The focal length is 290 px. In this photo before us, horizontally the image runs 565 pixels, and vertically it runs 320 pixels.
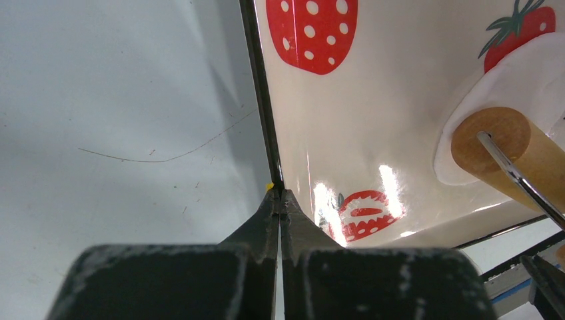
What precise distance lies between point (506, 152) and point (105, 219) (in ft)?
0.72

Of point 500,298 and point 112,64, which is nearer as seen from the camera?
point 112,64

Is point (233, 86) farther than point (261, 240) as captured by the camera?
Yes

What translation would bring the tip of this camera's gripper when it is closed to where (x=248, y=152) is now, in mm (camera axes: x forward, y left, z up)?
(3, 18, 23)

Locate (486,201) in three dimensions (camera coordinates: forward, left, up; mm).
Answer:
(231, -164, -34)

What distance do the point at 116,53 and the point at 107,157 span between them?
4.8cm

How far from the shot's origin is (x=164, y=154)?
13.9 centimetres

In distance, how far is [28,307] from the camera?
16.2 centimetres

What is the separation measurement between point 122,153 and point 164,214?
0.04m

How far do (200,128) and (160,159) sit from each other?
0.03 meters

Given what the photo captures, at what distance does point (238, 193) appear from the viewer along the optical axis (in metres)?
0.16

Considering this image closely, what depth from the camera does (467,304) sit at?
3.0cm

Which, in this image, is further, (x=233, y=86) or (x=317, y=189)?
(x=317, y=189)

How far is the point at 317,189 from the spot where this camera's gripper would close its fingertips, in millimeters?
33

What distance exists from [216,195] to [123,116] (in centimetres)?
6.2

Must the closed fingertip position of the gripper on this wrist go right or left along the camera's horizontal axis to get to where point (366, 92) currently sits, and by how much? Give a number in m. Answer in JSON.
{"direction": "right", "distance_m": 0.044}

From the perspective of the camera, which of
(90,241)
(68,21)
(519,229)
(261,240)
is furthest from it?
(519,229)

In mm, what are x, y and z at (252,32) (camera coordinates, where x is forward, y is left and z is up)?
(119, 13, 53)

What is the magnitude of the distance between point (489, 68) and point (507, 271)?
284mm

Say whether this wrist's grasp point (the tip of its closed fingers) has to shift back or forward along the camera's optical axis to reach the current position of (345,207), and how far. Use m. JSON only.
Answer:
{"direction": "forward", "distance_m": 0.040}

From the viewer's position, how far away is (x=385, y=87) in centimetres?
14.9

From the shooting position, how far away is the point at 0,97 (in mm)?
108

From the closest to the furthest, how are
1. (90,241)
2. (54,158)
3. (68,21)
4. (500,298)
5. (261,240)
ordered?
(261,240), (68,21), (54,158), (90,241), (500,298)

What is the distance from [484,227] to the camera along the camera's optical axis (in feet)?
0.80

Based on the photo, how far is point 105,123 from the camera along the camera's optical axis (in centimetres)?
12.4

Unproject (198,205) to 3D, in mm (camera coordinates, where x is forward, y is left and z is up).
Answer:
(160, 48, -25)

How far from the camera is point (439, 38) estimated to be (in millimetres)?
142
